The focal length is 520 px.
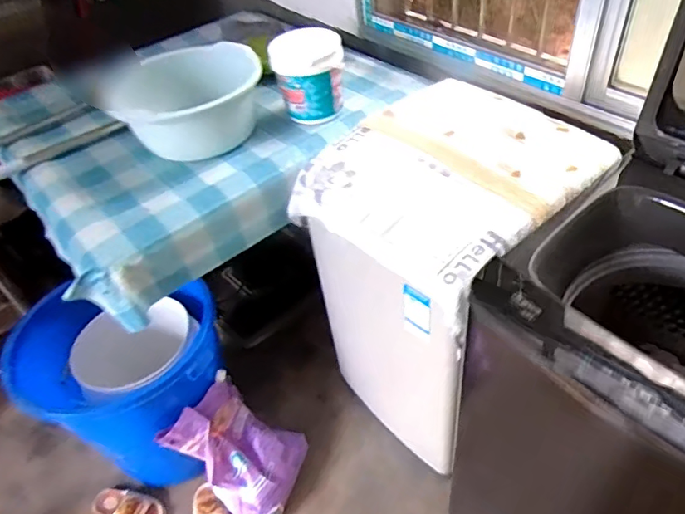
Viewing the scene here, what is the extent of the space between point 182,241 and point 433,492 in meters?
0.955

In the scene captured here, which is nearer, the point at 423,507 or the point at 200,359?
the point at 200,359

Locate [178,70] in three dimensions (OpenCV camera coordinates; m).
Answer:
(-0.407, -0.464, 1.336)

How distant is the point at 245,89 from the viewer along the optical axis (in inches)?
49.02

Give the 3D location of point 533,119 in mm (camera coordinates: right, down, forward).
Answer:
(409, -294, 1087)

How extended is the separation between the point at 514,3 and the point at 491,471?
3.987 ft

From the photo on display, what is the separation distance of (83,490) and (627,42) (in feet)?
6.018

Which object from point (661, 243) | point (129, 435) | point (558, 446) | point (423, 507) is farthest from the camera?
point (423, 507)

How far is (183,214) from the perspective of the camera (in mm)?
1110

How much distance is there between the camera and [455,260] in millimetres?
886

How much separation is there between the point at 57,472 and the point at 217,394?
62.5cm

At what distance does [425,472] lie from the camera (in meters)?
1.439

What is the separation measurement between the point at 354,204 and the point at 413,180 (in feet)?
0.413

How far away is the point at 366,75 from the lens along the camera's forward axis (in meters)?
1.521

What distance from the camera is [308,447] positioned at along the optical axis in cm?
153.0

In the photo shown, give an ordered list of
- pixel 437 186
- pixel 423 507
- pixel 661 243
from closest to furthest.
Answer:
pixel 661 243
pixel 437 186
pixel 423 507

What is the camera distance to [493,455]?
1200mm

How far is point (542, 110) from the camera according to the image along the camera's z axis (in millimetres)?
1163

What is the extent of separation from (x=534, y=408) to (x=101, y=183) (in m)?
1.114

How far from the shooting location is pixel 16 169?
1.324 metres

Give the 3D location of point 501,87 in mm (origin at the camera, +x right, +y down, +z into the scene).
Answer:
(385, -410, 1238)

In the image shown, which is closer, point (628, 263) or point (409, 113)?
point (628, 263)

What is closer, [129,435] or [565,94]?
[565,94]
